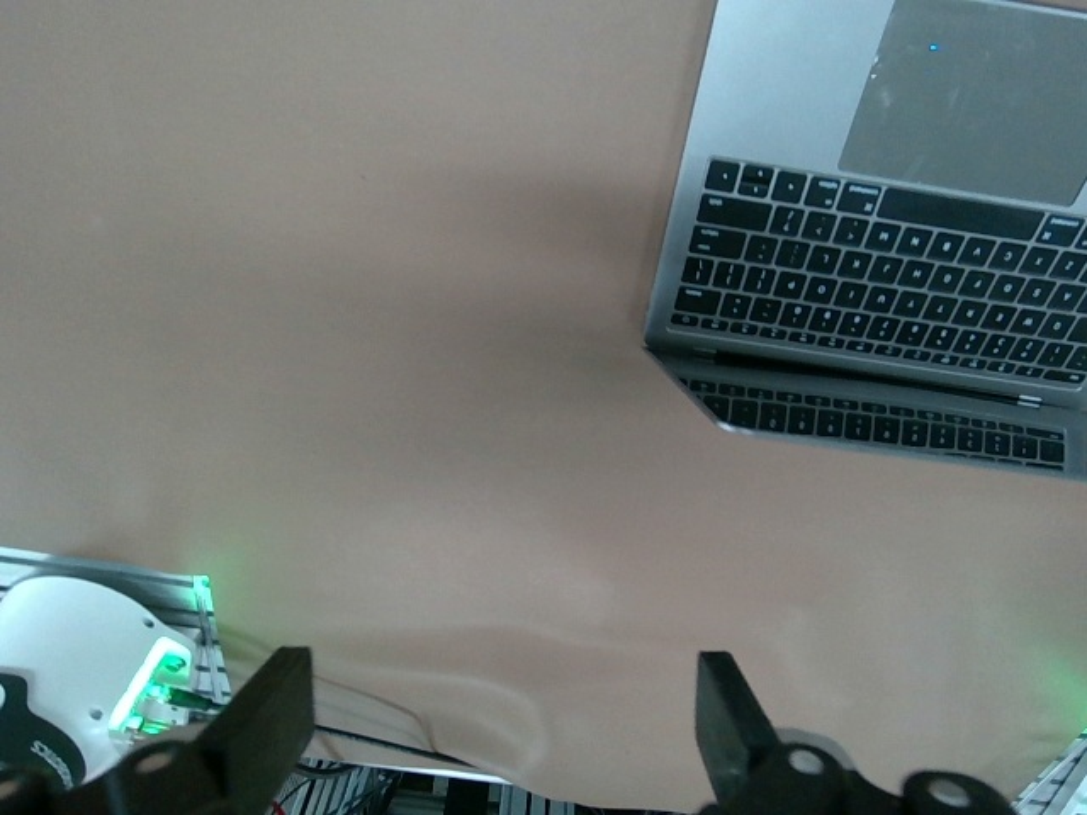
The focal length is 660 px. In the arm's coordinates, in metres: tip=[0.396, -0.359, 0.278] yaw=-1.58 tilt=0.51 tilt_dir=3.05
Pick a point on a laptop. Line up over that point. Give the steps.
Laptop: pixel (870, 287)
Where the gripper would land: (550, 259)
Gap right in the picture ≈ 0.191 m
Gap up in the picture ≈ -0.016 m
Picture right, in the arm's axes = (cos(yaw), sin(yaw)) = (cos(-1.58), sin(-1.58)) = (-0.009, -1.000)
Picture up, in the arm's axes = (-sin(yaw), cos(yaw)) = (1.000, -0.009)
Move = gap right * picture right + gap up * picture up = 0.191 * (-0.009, -1.000) + (-0.016) * (1.000, -0.009) = (-0.018, -0.191) m
Goal = tip + move = (0.396, -0.359) + (-0.018, -0.191) = (0.378, -0.550) m
Distance to move = sqrt((-0.018)^2 + (-0.191)^2) = 0.192 m
Lined up to begin with (within 0.02 m)? 0.192 >= 0.02, so no
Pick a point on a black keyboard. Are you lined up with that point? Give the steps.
Black keyboard: pixel (817, 262)
Where the gripper would land: (550, 259)
Gap right in the picture ≈ 0.157 m
Gap up in the picture ≈ -0.001 m
Picture right, in the arm's axes = (cos(yaw), sin(yaw)) = (cos(-1.58), sin(-1.58)) = (-0.009, -1.000)
Picture up, in the arm's axes = (-sin(yaw), cos(yaw)) = (1.000, -0.009)
Move = gap right * picture right + gap up * picture up = 0.157 * (-0.009, -1.000) + (-0.001) * (1.000, -0.009) = (-0.002, -0.157) m
Goal = tip + move = (0.396, -0.359) + (-0.002, -0.157) = (0.394, -0.516) m
Distance to move = sqrt((-0.002)^2 + (-0.157)^2) = 0.157 m
Lined up (within 0.02 m)? 0.157 >= 0.02, so no
